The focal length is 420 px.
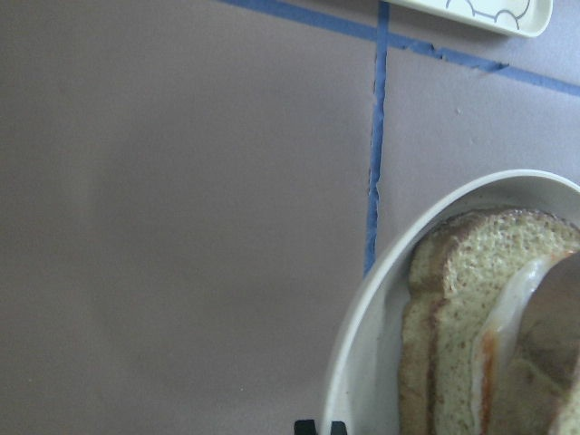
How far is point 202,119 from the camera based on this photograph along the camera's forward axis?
9.61 inches

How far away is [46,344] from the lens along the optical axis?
8.53 inches

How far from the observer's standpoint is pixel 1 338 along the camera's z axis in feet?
0.68

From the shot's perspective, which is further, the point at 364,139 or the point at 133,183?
the point at 364,139

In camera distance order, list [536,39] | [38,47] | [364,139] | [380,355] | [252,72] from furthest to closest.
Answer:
1. [536,39]
2. [364,139]
3. [252,72]
4. [38,47]
5. [380,355]

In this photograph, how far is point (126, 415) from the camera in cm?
23.7

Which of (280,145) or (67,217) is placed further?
(280,145)

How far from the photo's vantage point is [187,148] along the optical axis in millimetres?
241

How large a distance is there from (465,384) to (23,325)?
0.21m

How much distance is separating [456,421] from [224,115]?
195mm

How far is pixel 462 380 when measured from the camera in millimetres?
165

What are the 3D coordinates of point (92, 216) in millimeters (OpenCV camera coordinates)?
(-104, -2, 222)

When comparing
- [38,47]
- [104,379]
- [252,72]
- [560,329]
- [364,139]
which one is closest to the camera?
[560,329]

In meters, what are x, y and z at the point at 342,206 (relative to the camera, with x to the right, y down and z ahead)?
(0.036, -0.010, 0.292)

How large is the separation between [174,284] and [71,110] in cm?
10.7

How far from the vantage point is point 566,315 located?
0.15m

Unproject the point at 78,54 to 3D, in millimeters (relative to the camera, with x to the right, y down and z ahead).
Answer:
(-108, -84, 213)

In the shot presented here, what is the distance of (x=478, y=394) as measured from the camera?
160 millimetres

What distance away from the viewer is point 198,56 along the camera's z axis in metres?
0.24

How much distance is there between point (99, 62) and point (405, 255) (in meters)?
0.18

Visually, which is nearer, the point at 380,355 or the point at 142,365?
the point at 380,355

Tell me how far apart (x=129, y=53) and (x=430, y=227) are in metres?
0.18

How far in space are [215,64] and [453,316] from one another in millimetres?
185
